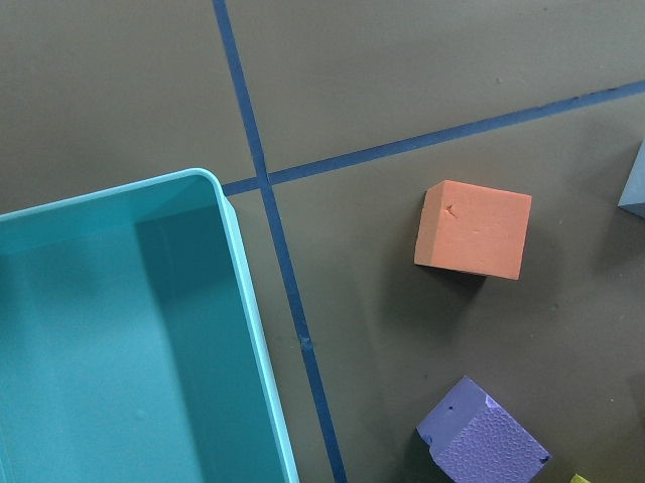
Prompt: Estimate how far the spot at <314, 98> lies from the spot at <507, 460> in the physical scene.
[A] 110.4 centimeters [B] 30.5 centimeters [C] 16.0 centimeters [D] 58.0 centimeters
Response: [B] 30.5 centimeters

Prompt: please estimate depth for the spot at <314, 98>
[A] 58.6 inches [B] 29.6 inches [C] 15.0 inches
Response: [C] 15.0 inches

